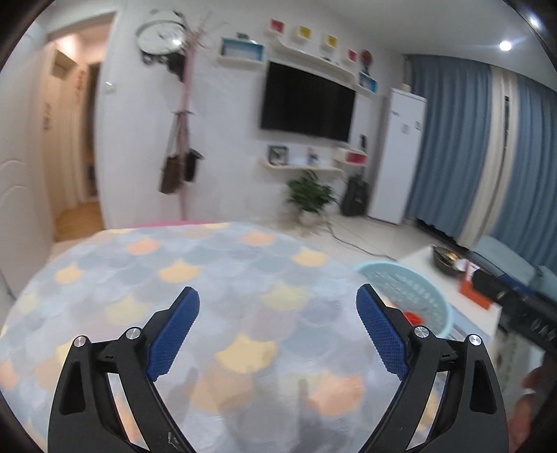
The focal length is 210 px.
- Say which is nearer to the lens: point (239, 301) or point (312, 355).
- Point (312, 355).
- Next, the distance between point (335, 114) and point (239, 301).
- 2.127 metres.
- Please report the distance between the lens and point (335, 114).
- 1.856 metres.
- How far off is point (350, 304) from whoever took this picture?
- 0.243 metres.
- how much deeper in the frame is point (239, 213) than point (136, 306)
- 1.710 metres.
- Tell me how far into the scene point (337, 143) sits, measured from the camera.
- 2.109 metres.
